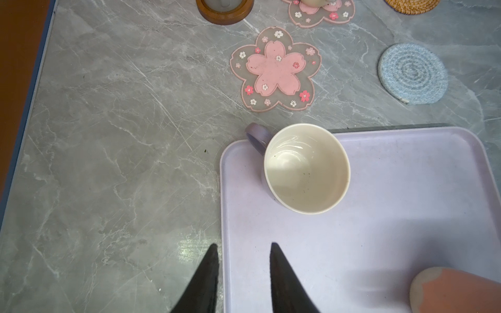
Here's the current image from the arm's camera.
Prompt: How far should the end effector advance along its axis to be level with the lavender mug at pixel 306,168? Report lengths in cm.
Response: The gripper's remaining advance to be level with the lavender mug at pixel 306,168 is 15.7 cm.

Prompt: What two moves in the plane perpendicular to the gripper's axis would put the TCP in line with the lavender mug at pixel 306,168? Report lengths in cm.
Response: In the gripper's own frame, pointing the fingers straight at the lavender mug at pixel 306,168 calls for a shift of 9.3 cm right and 4.5 cm down.

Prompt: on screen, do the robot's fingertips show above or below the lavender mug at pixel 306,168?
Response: The robot's fingertips appear below the lavender mug at pixel 306,168 in the image.

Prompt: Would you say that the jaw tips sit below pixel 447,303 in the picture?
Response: No.

